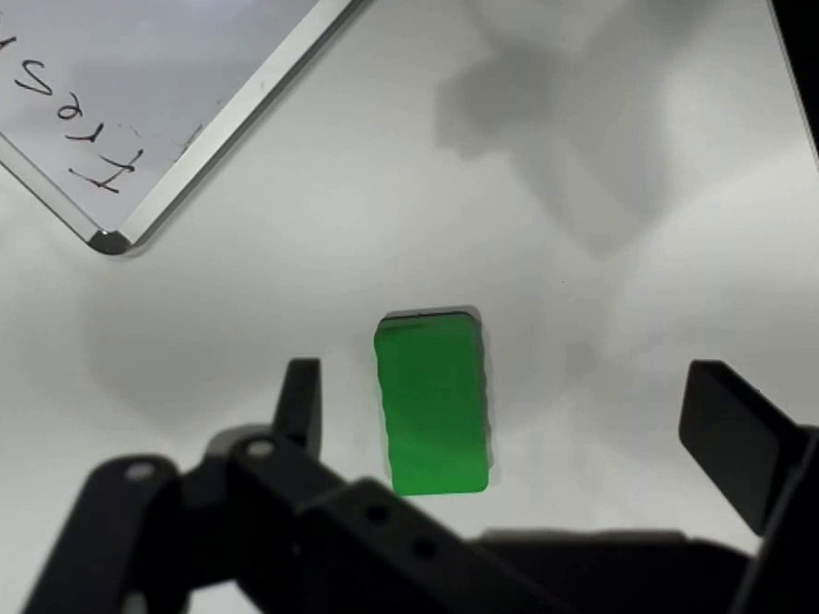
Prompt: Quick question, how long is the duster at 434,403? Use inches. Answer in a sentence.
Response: The true length of the duster at 434,403, not its pixel size, is 4.2 inches.

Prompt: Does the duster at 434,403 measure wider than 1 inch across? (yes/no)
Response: Yes.

